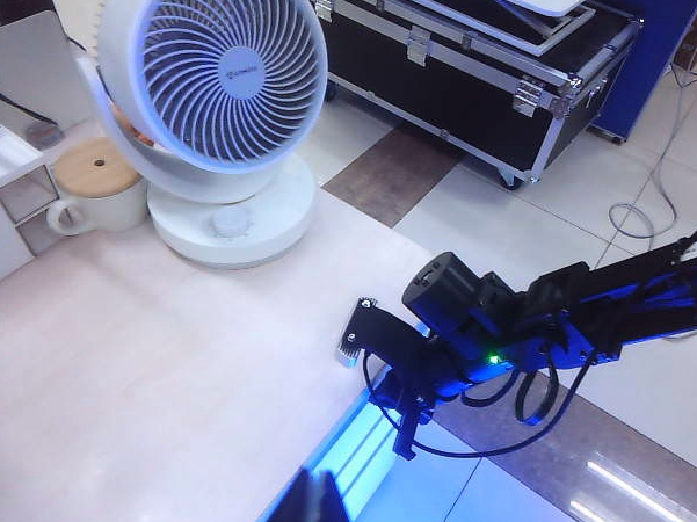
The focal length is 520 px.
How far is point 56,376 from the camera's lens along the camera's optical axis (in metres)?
0.549

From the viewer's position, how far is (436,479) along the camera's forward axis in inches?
49.49

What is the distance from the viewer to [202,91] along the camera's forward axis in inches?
18.94

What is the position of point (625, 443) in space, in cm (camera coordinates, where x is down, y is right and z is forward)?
(47.3, 71.7, 133.8)

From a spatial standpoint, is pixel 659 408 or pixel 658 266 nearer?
pixel 658 266

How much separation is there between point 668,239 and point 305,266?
1.654 metres

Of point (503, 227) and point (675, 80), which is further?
point (675, 80)

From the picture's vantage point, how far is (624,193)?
1.967 metres

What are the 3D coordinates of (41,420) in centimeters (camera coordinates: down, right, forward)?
(15.4, -29.6, 52.0)

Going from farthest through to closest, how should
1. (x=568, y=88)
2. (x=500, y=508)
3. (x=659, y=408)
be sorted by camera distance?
1. (x=568, y=88)
2. (x=659, y=408)
3. (x=500, y=508)

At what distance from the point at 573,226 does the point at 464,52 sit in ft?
2.311

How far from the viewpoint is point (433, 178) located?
6.379 ft

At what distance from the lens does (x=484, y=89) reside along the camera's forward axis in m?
1.710

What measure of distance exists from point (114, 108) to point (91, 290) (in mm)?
210

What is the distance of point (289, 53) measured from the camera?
1.699ft

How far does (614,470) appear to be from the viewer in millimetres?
1291

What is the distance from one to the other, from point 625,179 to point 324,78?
6.030ft

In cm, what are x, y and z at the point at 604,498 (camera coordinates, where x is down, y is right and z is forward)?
(57.2, 61.8, 124.8)

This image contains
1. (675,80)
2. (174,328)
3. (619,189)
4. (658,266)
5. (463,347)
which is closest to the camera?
(658,266)

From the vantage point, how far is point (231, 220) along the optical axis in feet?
2.039

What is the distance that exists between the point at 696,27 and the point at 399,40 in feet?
4.918

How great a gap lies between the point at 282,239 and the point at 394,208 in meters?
1.224

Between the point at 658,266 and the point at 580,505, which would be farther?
the point at 580,505
